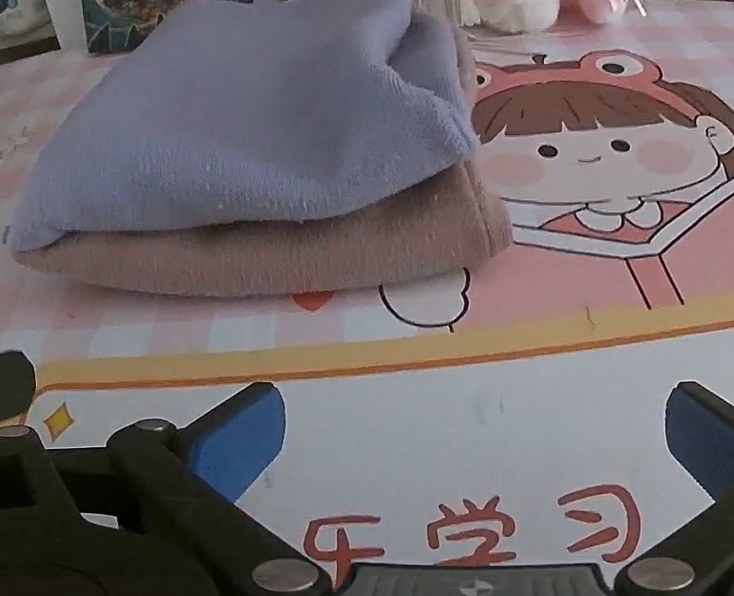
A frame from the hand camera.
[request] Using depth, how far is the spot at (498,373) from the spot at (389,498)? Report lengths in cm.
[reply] About 5.6 centimetres.
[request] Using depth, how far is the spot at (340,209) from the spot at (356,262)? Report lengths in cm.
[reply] About 2.4 centimetres.
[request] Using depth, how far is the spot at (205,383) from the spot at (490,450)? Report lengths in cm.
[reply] About 10.1 centimetres.
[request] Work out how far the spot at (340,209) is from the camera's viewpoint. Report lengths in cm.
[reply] About 21.4 centimetres from the camera.
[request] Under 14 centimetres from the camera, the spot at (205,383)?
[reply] no
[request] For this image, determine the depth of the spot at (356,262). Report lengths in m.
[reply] The camera is 0.230 metres from the spot at (356,262).
